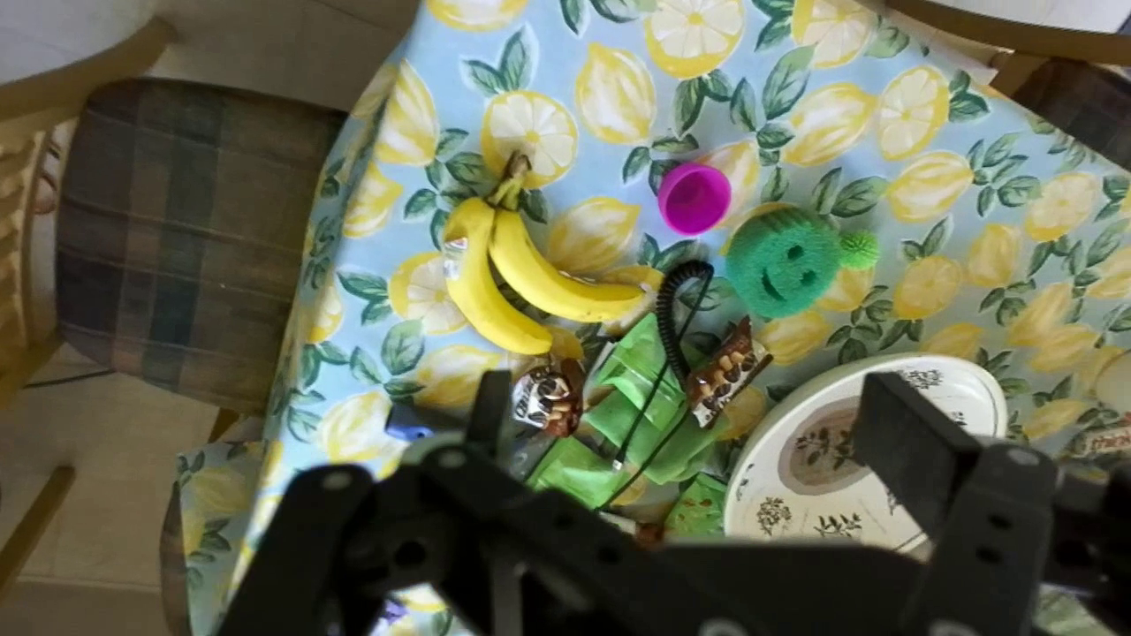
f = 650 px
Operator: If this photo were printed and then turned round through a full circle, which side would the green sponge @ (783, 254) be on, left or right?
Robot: right
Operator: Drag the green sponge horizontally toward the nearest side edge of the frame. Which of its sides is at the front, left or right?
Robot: right
